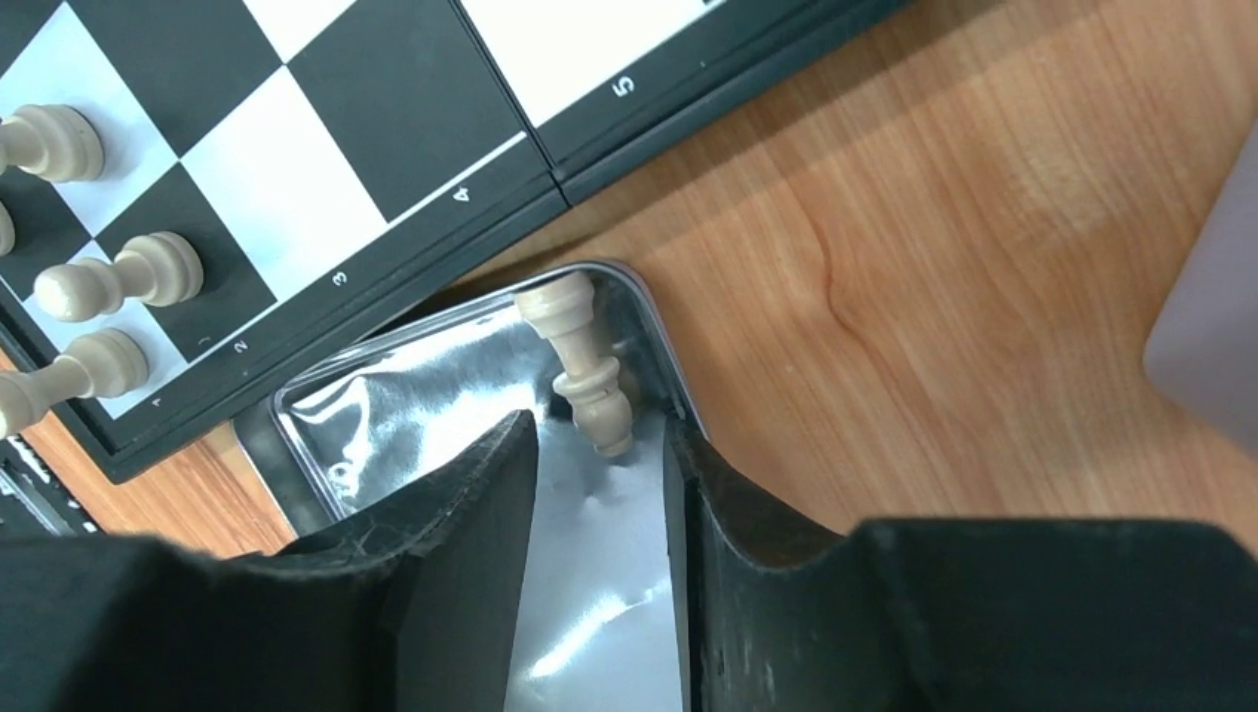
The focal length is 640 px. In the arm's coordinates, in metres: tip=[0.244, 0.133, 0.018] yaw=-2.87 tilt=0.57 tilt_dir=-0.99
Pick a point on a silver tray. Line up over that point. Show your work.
Silver tray: at (373, 419)
Where the gripper would land: (597, 429)
Gap right in the image ≈ -0.064 m
Gap up in the image ≈ -0.006 m
Image right, in the arm's axes = (cos(yaw), sin(yaw)) = (cos(-2.87), sin(-2.87)) = (-0.963, -0.268)
Image up, in the arm's axes = (-sin(yaw), cos(yaw)) = (0.268, -0.963)
Move = gap right × image right + gap up × image up = -0.064 × (-0.963, -0.268) + (-0.006) × (0.268, -0.963) = (0.060, 0.023) m
Target = tip + move = (0.244, 0.133) + (0.060, 0.023) = (0.304, 0.156) m
Distance to move = √(0.060² + 0.023²) = 0.064 m
Lined up before moving (within 0.02 m)? 0.064 ≥ 0.02, so no
